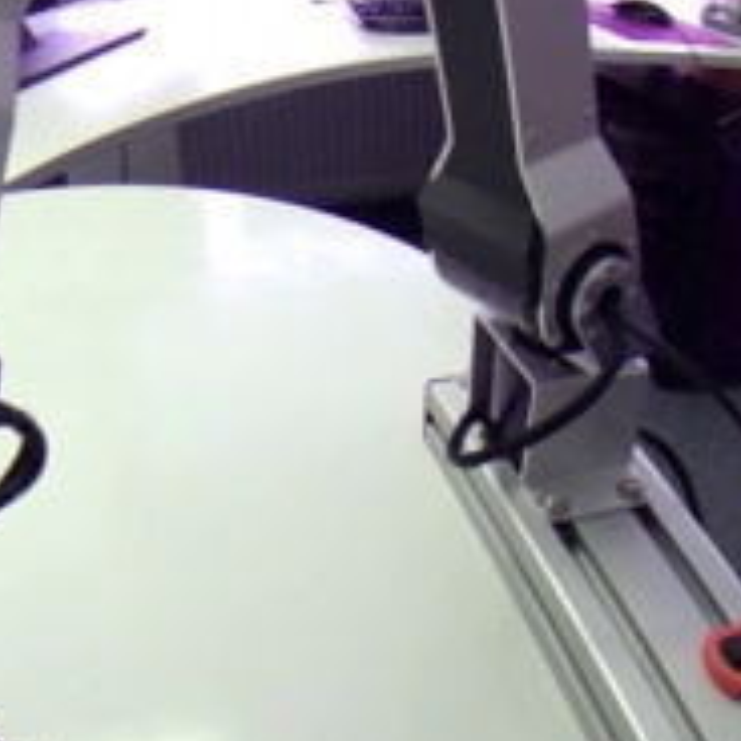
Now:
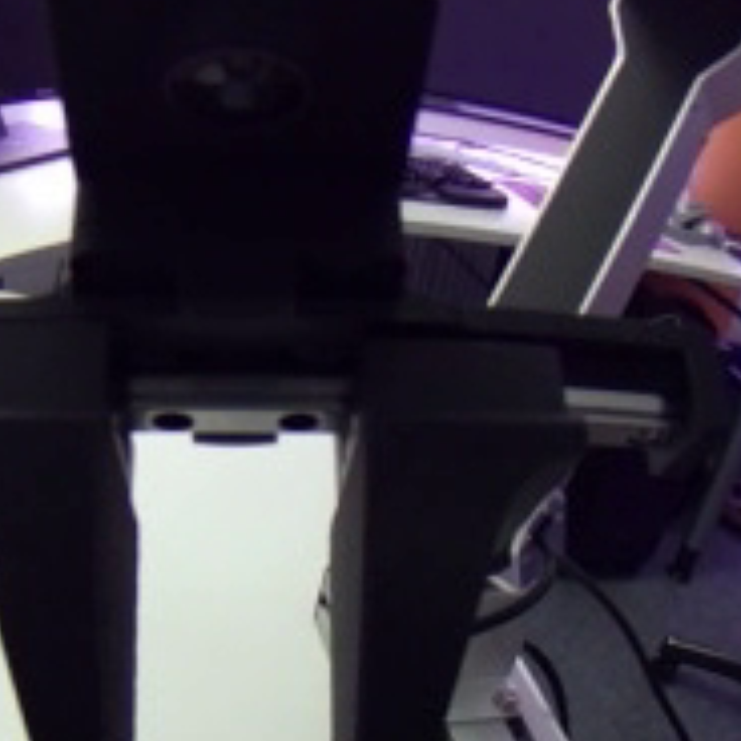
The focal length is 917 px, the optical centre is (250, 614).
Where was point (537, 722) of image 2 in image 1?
[666, 511]
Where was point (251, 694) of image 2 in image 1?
[370, 523]
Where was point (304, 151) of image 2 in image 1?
moved
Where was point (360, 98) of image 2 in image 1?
moved
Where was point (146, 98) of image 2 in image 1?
moved
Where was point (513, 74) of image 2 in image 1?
out of view
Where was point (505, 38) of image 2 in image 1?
out of view
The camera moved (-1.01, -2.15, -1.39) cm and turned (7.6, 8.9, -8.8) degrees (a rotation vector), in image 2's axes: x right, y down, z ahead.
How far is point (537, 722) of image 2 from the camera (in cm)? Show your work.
Same point in image 1: (666, 511)
Lens distortion: too large to triangulate
Depth by eye ≈ 41.3 cm
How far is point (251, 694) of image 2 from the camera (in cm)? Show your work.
Same point in image 1: (370, 523)
Lens distortion: small
Without the rotation = (370, 523) rotated by (-7.6, -8.9, 8.8) degrees = (230, 653)
Parallax in y = 653 - 694 = -41 px
Pixels from centre = 653 - 614 = 39 px
Depth = (focal length × move down - pixels from centre × move ahead) / parallax = (917 × (-2.15) - 39 × (-1.39)) / (-41) = (-1971.55 - (-54.21)) / (-41) = -1917.34 / (-41) = 46.8 cm
